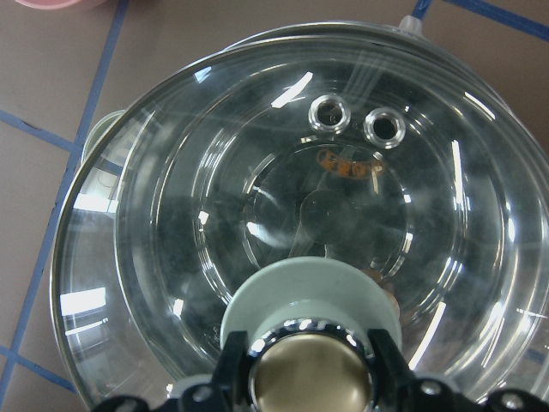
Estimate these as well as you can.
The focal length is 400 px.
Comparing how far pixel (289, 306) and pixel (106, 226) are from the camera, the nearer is pixel (289, 306).
